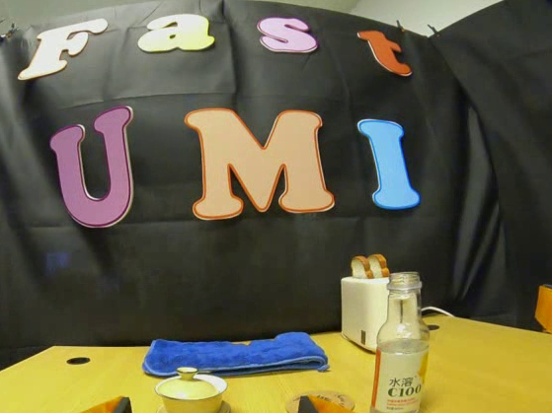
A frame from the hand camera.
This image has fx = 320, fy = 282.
### For this photo, is the surface at (0, 67) or the surface at (340, 358) closer to the camera?
The surface at (340, 358), I think.

### From where this photo was taken, how far away is the surface at (254, 321) (inches)?
26.7 inches, roughly.

### Say the depth of the surface at (233, 72). Measure in inches.
31.4 inches or so.

